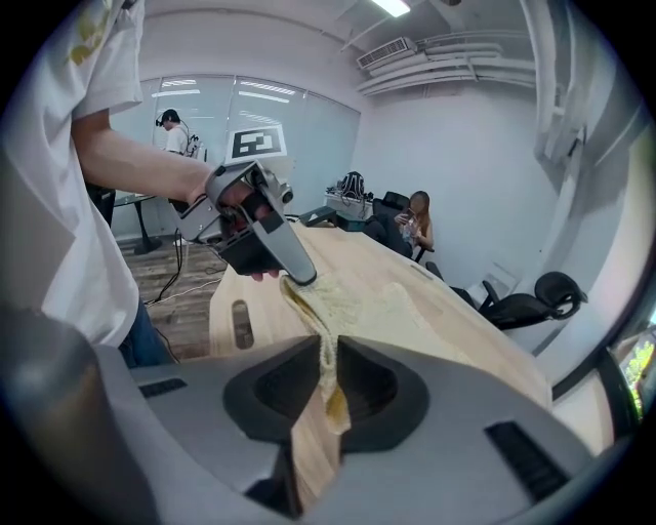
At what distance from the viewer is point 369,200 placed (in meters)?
2.281

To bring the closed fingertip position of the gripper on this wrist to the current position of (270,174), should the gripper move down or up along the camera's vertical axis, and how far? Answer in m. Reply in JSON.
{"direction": "up", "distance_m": 0.144}

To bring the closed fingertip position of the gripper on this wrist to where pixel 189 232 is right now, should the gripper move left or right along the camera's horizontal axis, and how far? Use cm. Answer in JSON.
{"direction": "left", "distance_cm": 13.9}

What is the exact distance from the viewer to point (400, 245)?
126.6 centimetres

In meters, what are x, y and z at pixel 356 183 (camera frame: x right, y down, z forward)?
(0.420, -1.136, 2.112)

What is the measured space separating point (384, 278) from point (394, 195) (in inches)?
56.15

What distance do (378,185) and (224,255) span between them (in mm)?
2587

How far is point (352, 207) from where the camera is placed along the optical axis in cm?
230.0

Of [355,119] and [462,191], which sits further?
[355,119]

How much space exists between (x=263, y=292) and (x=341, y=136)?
3.001m

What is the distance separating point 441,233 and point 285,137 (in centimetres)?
257.7

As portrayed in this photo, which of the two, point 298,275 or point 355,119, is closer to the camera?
point 298,275

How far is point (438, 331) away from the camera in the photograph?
32.0 centimetres

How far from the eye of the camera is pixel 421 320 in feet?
1.102

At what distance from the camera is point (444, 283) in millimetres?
553

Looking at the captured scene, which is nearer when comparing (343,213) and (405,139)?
(343,213)

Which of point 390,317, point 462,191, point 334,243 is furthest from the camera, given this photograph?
point 462,191

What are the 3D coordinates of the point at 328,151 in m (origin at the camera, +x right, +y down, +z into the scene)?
(0.016, -1.885, 2.346)

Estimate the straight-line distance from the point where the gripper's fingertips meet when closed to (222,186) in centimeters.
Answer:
15.2

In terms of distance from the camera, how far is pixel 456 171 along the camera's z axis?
1.340 meters

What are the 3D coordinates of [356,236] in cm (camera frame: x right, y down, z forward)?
(15.6, -13.1, 82.9)

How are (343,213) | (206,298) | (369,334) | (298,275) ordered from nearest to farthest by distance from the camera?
(298,275) → (369,334) → (343,213) → (206,298)

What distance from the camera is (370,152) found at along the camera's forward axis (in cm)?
227.5

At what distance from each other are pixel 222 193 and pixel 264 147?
65mm

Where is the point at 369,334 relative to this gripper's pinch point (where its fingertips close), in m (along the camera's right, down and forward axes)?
(0.088, 0.092, 0.170)

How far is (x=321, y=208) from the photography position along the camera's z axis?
0.877 metres

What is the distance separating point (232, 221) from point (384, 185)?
2.508m
